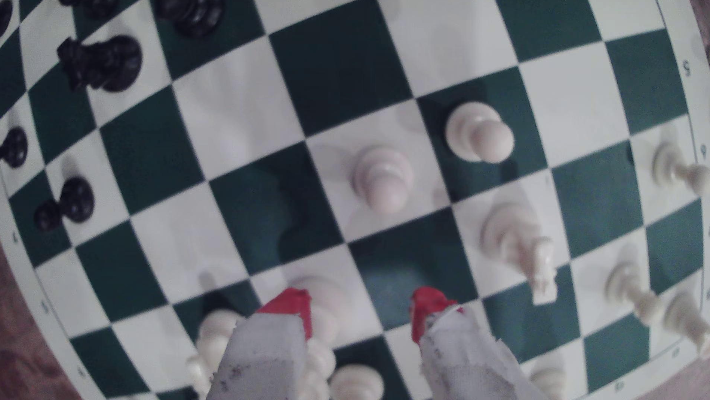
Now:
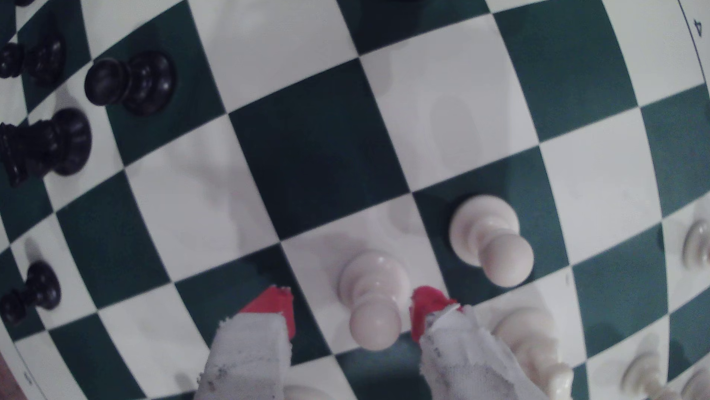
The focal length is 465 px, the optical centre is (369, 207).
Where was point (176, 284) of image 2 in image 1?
[210, 182]
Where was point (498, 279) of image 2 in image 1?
[485, 155]
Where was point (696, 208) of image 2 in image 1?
[662, 132]
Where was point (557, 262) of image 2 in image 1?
[537, 164]
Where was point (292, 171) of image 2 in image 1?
[319, 80]
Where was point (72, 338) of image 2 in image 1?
[101, 249]
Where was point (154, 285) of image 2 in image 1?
[188, 185]
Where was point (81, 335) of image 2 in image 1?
[111, 243]
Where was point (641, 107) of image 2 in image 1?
[605, 41]
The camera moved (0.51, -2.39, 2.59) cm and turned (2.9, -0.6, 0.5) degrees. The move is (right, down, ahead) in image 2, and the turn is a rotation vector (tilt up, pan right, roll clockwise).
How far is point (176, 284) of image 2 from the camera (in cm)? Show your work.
Match in image 1: (210, 182)
Lens distortion: too large to triangulate
Depth by eye ~ 12.6 cm
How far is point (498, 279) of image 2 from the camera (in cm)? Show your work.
Match in image 1: (485, 155)
Lens distortion: small
Without the rotation = (485, 155) rotated by (-2.9, 0.6, -0.5) degrees = (489, 178)
Parallax in y = 178 - 279 = -101 px
Pixels from centre = 178 - 207 = -29 px
Depth = (focal length * move down - pixels from centre * move ahead) / parallax = (465 * (-2.39) - (-29) * 2.59) / (-101) = (-1111.35 - (-75.11)) / (-101) = -1036.24 / (-101) = 10.3 cm
